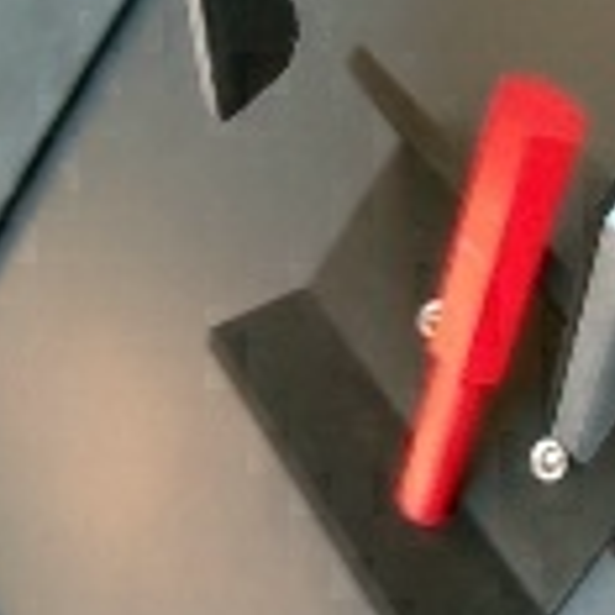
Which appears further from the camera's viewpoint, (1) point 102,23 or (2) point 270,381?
(1) point 102,23

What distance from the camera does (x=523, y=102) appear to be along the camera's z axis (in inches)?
7.16

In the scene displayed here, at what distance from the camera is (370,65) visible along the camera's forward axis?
246 millimetres

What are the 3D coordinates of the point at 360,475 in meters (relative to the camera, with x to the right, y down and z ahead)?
(0.016, 0.038, 0.244)

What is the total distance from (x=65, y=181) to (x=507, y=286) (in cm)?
24.1

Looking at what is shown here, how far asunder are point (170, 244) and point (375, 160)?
9.2 cm

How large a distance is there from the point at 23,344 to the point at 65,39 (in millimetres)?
102

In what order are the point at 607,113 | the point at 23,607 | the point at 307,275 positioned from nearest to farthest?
the point at 607,113 < the point at 307,275 < the point at 23,607

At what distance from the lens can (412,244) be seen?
0.274m

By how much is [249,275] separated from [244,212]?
0.066 ft

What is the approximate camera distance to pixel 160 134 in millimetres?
352

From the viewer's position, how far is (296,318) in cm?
28.1

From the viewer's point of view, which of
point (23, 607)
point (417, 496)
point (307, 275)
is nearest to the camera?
point (417, 496)

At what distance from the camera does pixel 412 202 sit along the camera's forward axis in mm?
277

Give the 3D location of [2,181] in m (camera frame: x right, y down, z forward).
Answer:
(-0.137, -0.042, 0.382)

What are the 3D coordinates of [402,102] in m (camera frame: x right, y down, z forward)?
(0.027, -0.044, 0.237)

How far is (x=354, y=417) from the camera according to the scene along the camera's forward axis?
0.846 feet

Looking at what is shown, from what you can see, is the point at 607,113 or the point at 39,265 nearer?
the point at 607,113

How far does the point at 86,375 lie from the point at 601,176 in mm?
212

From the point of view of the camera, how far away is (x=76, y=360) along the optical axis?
35.1 centimetres

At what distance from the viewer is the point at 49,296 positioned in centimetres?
36.7

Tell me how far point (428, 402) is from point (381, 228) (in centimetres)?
7.0

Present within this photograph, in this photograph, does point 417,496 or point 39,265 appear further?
point 39,265
